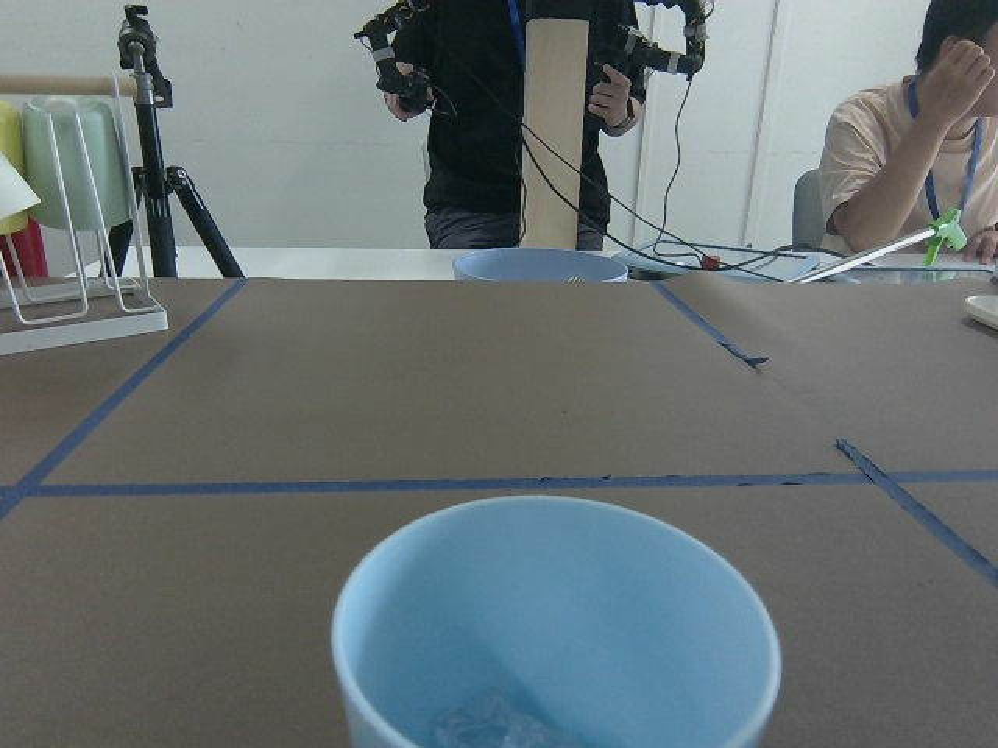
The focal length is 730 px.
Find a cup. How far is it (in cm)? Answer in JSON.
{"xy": [554, 624], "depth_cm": 16.7}
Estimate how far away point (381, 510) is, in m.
0.316
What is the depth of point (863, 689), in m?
0.225
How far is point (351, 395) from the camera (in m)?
0.434
